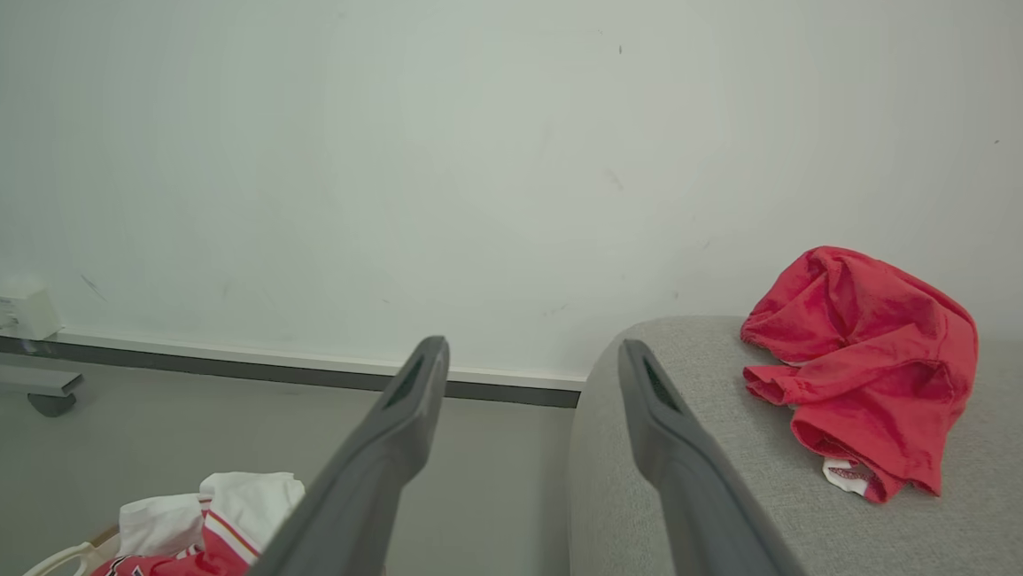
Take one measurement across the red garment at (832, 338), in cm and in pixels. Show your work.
Real size: about 15.9 cm
Edge pixels: (770, 290), (948, 429)
Size in pixels = sqrt((948 - 770)^2 + (429 - 290)^2) = 226 px
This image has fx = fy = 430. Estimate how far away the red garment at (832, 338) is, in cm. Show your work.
Distance = focal length * real size / size in pixels = 430 * 15.9 / 226 = 30.3 cm
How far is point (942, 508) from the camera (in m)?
0.234
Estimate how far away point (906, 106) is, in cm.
55.0
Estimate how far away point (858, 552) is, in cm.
21.9
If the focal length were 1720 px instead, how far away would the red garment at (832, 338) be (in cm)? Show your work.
Distance = focal length * real size / size in pixels = 1720 * 15.9 / 226 = 121.0 cm
